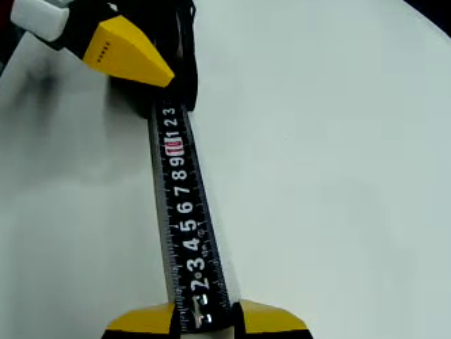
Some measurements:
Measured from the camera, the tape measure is 125 mm away.
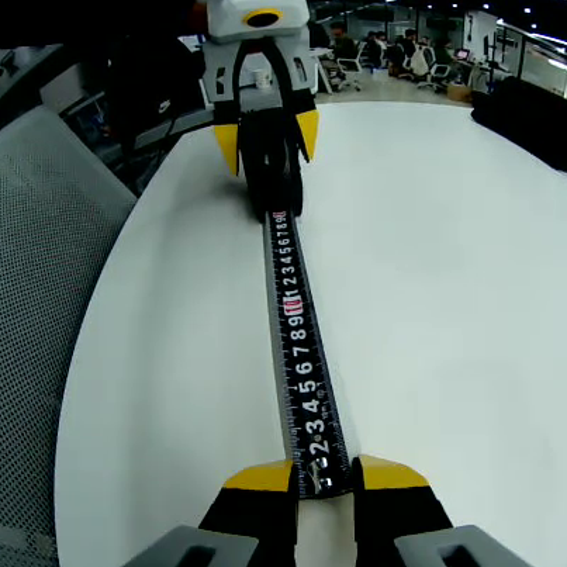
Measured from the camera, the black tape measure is 124 mm away.
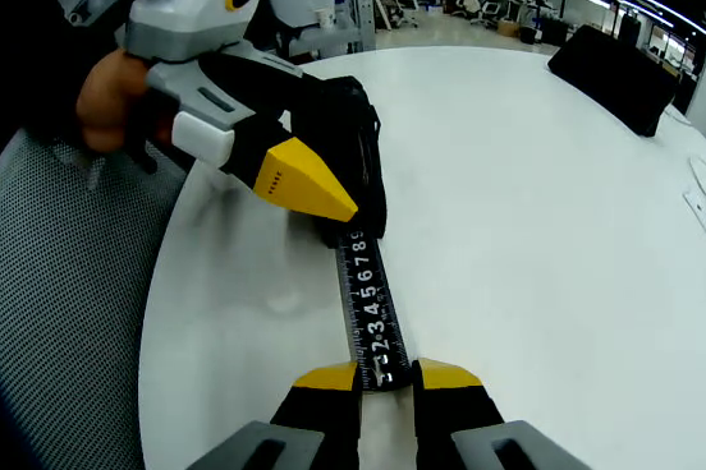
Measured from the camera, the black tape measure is 116 mm away.
